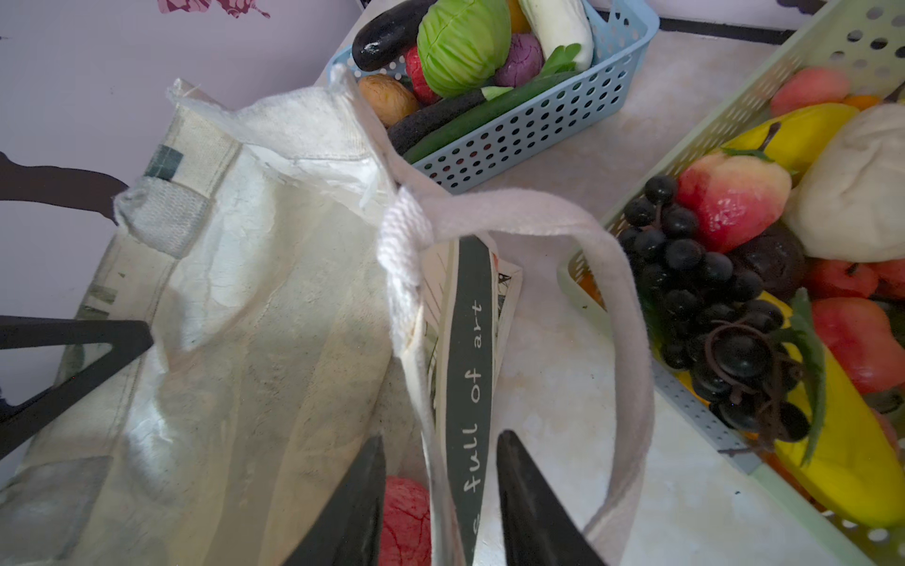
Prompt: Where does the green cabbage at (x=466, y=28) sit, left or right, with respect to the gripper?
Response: Right.

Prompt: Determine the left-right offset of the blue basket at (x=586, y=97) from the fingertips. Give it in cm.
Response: 14.1 cm right.

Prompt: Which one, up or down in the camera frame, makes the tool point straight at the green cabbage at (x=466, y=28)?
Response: Up.

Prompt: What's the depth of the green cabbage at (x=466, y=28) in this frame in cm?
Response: 28.6 cm.

